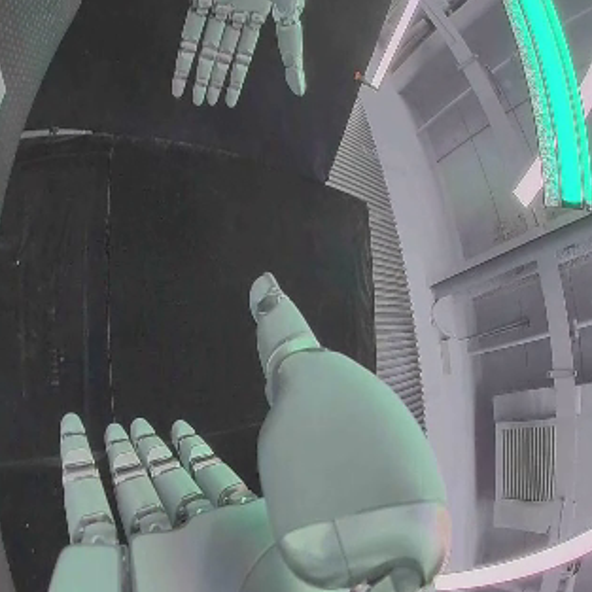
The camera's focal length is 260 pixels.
**Is the point at column 481, row 454 less than 300 cm out from the lens? Return a boolean.**
True

**distance from camera to the point at column 207, row 229, in centimeters?**
Estimated at 81.7 cm.

**Distance of the point at column 148, row 413 from the lens, in centimeters?**
Depth: 64.7 cm.

**Seen from the camera, which is farther off, the point at column 48, row 511 or the point at column 84, row 116?**
That would be the point at column 84, row 116.

**Looking at this photo, is the point at column 328, row 265 or the point at column 417, row 311 farther from where the picture was taken?**
The point at column 417, row 311 is the more distant one.

